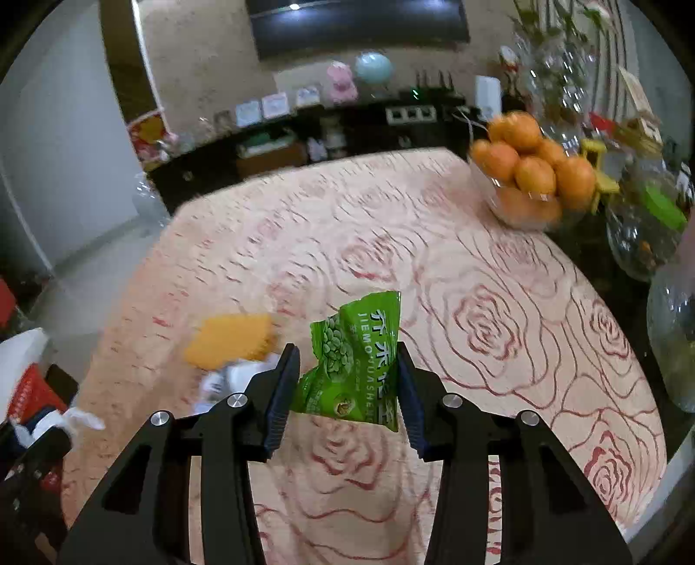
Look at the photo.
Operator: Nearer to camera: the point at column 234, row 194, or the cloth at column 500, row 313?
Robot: The cloth at column 500, row 313.
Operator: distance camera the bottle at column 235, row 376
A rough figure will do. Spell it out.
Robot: Seventeen centimetres.
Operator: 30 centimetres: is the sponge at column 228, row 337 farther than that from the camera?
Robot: No.
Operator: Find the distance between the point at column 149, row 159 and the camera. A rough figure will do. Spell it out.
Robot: One hundred thirty-eight centimetres.
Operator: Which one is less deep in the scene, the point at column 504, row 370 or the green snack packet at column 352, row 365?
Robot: The green snack packet at column 352, row 365.
